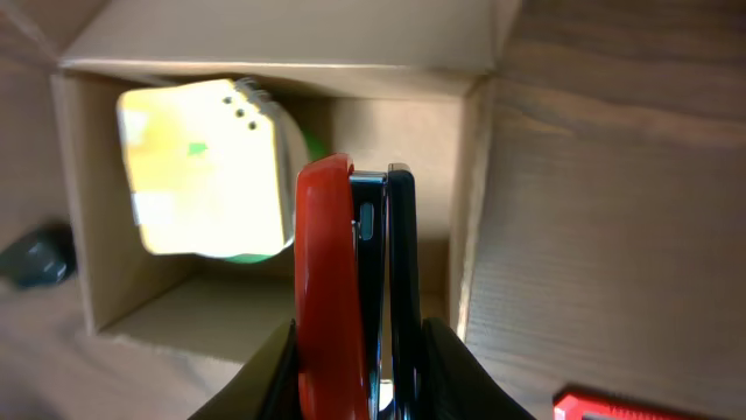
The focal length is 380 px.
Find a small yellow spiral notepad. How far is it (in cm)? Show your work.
Position in the image: (216, 152)
Edges: (129, 181), (306, 160)
Span in the image = sqrt((306 - 129)^2 + (181 - 160)^2) = 178 px
Physical span: about 8.5 cm
Depth = focal length * physical span / span in the image = 380 * 8.5 / 178 = 18.1 cm
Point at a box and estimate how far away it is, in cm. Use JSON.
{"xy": [377, 68], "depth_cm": 14.8}
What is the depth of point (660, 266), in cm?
23.5
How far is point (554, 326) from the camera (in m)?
0.25
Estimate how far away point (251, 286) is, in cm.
27.1
